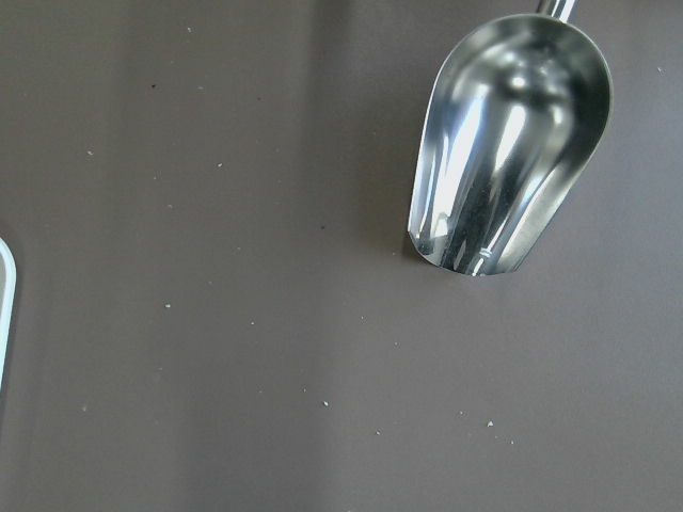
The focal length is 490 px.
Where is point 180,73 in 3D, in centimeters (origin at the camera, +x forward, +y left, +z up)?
(31.8, 10.4, 11.7)

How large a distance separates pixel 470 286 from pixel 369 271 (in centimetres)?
6.3

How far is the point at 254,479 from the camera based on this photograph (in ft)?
1.011

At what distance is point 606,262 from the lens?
0.304 meters

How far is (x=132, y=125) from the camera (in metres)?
0.318

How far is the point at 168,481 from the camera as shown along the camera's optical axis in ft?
1.018

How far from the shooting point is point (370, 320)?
0.309m

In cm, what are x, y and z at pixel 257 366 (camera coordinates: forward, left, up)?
(31.0, 5.4, -7.1)

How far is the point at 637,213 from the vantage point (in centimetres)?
30.4

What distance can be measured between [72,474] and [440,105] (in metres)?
0.320

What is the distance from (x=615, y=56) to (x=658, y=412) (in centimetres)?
22.2

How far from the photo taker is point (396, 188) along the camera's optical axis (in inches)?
12.23

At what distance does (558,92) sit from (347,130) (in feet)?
0.408

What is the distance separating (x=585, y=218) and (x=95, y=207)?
31.0cm

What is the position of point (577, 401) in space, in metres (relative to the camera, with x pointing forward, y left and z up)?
(0.302, -0.144, -0.090)

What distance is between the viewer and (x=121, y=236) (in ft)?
1.038

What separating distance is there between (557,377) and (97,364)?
0.288 m

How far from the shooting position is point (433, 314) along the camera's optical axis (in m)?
0.307
